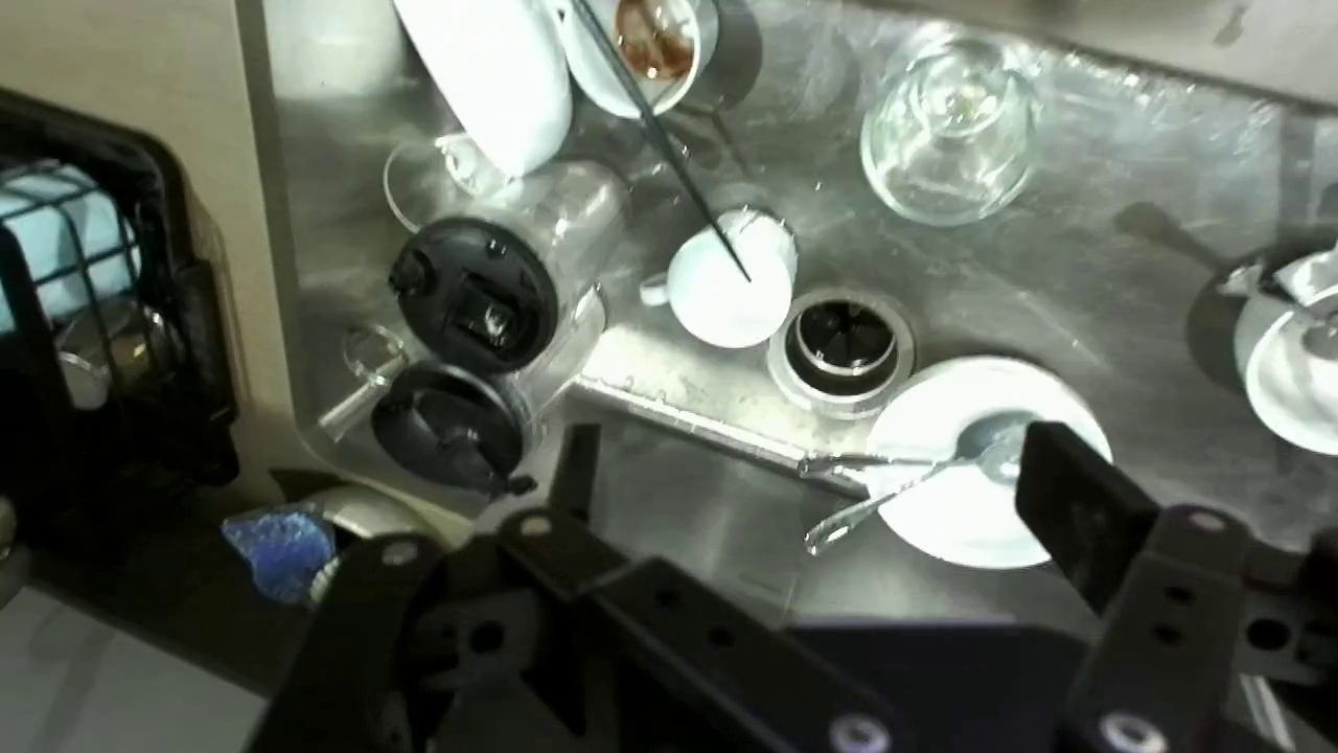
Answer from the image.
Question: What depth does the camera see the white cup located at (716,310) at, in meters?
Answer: 0.556 m.

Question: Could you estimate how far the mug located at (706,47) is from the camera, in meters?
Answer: 0.504 m.

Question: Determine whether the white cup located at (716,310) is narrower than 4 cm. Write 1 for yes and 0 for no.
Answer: 0

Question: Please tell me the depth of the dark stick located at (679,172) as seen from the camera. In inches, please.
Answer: 22.0 in.

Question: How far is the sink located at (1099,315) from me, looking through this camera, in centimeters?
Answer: 54.5 cm.

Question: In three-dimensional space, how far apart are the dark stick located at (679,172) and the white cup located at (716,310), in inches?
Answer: 4.1 in.

